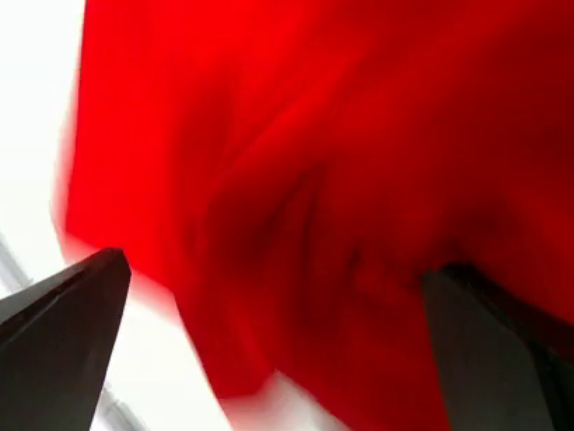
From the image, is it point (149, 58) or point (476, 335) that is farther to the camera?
point (149, 58)

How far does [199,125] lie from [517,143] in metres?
0.09

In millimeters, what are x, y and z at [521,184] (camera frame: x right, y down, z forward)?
(57, -8, 131)

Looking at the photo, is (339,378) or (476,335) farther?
(339,378)

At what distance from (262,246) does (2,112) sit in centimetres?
12.7

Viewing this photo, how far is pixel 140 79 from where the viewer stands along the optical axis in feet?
0.57

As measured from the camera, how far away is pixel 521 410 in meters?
0.09

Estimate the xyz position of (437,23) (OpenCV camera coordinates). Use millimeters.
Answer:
(35, -45, 125)

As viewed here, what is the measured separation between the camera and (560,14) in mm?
111

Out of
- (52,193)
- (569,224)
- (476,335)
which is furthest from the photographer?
(52,193)

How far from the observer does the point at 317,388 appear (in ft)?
0.61

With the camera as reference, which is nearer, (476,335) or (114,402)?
(476,335)

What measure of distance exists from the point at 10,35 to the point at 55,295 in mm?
135

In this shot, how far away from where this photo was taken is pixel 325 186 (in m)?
0.16

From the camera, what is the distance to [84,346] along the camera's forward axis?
0.12 m

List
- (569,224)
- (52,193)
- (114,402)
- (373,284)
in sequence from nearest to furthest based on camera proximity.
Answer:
(569,224)
(373,284)
(52,193)
(114,402)

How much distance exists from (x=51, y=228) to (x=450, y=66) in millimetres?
181

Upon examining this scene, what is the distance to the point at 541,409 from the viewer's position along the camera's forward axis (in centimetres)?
7.8

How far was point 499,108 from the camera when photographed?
5.01 inches

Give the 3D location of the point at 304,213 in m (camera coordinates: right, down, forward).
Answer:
(0.005, -0.001, 0.163)

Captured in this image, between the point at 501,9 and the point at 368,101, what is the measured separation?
38 mm

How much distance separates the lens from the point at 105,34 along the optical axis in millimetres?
171

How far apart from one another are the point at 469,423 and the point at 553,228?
0.05 m
